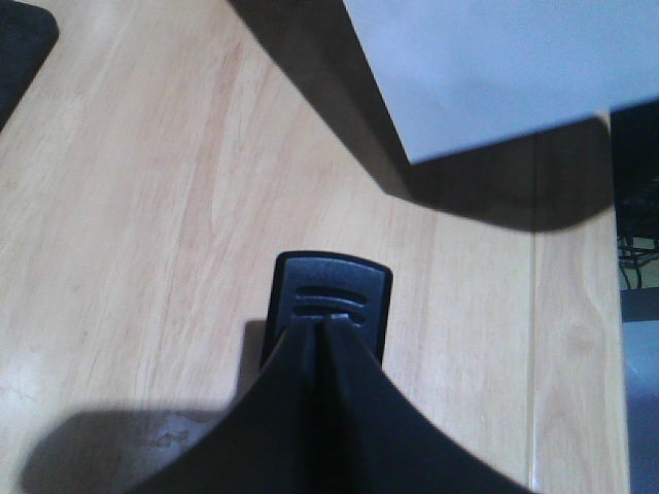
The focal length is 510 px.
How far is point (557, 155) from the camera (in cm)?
25.6
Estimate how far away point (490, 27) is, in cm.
17.1
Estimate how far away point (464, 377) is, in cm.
21.0
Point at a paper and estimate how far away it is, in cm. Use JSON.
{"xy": [494, 72], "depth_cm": 18.4}
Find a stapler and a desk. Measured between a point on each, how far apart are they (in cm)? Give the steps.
Stapler: pixel (332, 293), depth ≈ 12.5 cm
Desk: pixel (155, 206), depth ≈ 22.9 cm
Gap across the image ≈ 8.0 cm
Depth gap = 22.9 - 12.5 = 10.4 cm
Total distance = √(gap across the image² + depth gap²) = √(8.0² + 10.4²) = 13.1 cm
